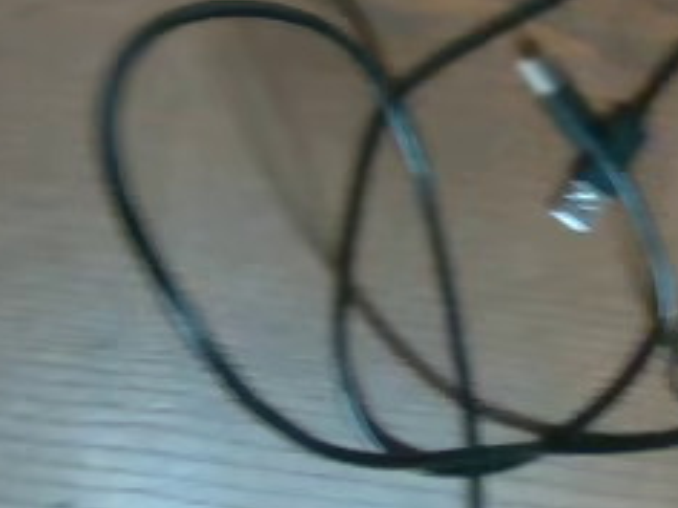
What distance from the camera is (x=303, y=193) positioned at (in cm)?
30.0

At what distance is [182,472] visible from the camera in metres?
0.304

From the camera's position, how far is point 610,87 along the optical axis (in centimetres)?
30.1

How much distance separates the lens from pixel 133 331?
11.83 inches

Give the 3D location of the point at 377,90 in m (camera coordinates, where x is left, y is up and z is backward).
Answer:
(-0.013, 0.051, -0.297)

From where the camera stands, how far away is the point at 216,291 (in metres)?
0.301

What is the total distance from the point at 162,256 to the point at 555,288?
0.125m

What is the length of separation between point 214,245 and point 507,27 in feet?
0.377

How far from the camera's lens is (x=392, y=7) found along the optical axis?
0.297 meters

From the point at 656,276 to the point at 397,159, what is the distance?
96mm

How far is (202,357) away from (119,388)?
2.7cm

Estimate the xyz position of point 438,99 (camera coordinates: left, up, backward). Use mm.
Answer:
(-32, 49, -299)

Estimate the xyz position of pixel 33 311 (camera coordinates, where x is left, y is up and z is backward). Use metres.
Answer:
(0.090, -0.018, -0.299)

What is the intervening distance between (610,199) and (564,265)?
2.7 cm

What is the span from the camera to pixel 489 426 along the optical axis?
1.004 ft

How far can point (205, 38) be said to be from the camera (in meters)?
0.296

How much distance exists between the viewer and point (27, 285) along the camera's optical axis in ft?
0.979

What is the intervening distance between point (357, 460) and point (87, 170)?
0.401ft
